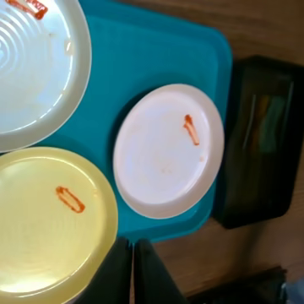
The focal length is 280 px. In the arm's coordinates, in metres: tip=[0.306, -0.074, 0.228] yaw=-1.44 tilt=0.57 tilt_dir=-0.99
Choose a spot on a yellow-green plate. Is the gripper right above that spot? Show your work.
Yellow-green plate: pixel (26, 224)
Where the gripper would land: (24, 144)
Error right in the image ≈ -0.003 m
Error up in the image ≈ -0.091 m
Image right, in the arm's axes = (cos(yaw), sin(yaw)) = (cos(-1.44), sin(-1.44)) = (0.130, -0.991)
Image up, in the arm's axes = (-sin(yaw), cos(yaw)) = (0.991, 0.130)
Move = error right × image right + error up × image up = -0.003 × (0.130, -0.991) + (-0.091) × (0.991, 0.130) = (-0.091, -0.009) m
Target = tip + move = (0.306, -0.074) + (-0.091, -0.009) = (0.215, -0.083) m
Distance to move = √((-0.091)² + (-0.009)²) = 0.091 m
Lined up (within 0.02 m)? 0.091 ≥ 0.02, so no
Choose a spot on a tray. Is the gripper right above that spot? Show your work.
Tray: pixel (148, 51)
Where the gripper would land: (24, 144)
Error right in the image ≈ 0.159 m
Error up in the image ≈ 0.105 m
Image right, in the arm's axes = (cos(yaw), sin(yaw)) = (cos(-1.44), sin(-1.44)) = (0.130, -0.991)
Image up, in the arm's axes = (-sin(yaw), cos(yaw)) = (0.991, 0.130)
Move = error right × image right + error up × image up = 0.159 × (0.130, -0.991) + 0.105 × (0.991, 0.130) = (0.125, -0.144) m
Target = tip + move = (0.306, -0.074) + (0.125, -0.144) = (0.431, -0.218) m
Distance to move = √(0.125² + (-0.144)²) = 0.191 m
Lined up (within 0.02 m)? 0.191 ≥ 0.02, so no
